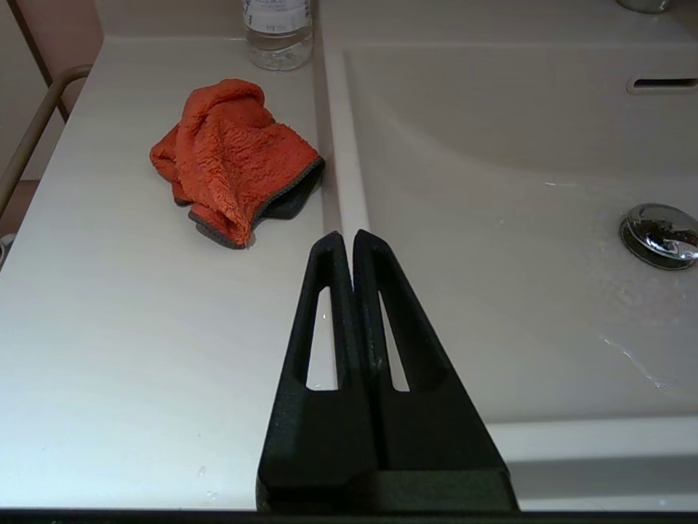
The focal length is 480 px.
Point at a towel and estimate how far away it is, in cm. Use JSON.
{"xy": [238, 160], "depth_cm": 32.3}
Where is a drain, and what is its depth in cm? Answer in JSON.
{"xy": [665, 234], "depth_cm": 41.3}
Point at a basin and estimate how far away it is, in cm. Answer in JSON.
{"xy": [495, 217], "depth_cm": 42.5}
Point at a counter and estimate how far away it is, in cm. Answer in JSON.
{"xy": [131, 327], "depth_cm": 29.2}
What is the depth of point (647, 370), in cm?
33.8
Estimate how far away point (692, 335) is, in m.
0.360
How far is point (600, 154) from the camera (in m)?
0.456
